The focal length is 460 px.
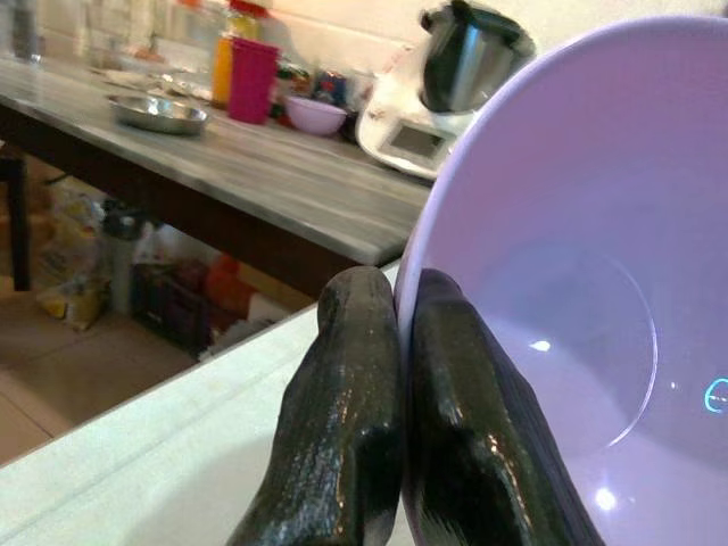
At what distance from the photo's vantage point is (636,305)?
14.0 cm

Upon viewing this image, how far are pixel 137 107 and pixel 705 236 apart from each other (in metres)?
0.827

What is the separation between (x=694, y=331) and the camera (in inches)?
5.41

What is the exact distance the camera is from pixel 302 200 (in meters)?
0.542

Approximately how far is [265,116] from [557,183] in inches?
37.68

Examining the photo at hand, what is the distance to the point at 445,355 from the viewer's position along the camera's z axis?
65 millimetres

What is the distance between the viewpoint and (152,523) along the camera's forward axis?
0.149 metres

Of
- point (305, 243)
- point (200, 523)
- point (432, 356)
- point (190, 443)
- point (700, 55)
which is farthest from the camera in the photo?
point (305, 243)

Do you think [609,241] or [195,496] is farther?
[195,496]

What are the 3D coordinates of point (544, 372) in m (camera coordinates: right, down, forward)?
(0.052, 0.031, 0.131)

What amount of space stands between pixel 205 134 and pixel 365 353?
78.8 centimetres

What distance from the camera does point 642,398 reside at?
5.48 inches

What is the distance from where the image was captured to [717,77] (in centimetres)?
9.9

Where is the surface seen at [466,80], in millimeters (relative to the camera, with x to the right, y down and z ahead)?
(189, -335, 826)

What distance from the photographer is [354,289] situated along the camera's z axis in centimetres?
7.7

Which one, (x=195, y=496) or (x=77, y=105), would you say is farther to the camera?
(x=77, y=105)

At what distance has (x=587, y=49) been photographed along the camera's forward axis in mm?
85

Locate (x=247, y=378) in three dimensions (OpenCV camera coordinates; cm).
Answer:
(-5.8, 5.7, 22.9)

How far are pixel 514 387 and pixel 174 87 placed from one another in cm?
120.5

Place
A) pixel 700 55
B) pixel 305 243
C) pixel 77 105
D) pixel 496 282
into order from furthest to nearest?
pixel 77 105 > pixel 305 243 > pixel 496 282 > pixel 700 55

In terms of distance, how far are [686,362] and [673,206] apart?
0.048m

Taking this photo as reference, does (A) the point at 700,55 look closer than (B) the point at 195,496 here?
Yes

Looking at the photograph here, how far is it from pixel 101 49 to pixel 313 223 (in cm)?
97.3
